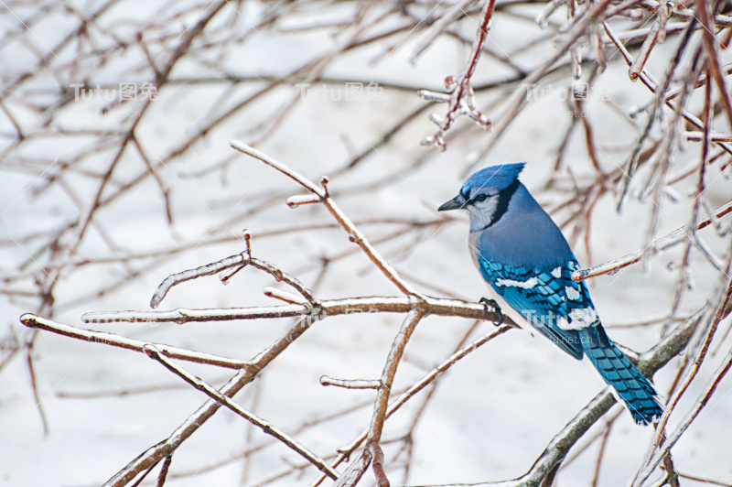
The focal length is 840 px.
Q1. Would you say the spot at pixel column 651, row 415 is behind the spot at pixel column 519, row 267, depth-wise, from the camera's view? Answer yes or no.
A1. No

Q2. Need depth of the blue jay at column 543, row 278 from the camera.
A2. Approximately 69.6 cm

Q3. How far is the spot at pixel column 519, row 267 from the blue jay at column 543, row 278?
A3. Approximately 2.9 cm

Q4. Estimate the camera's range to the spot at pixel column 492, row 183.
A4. Approximately 64.8 cm

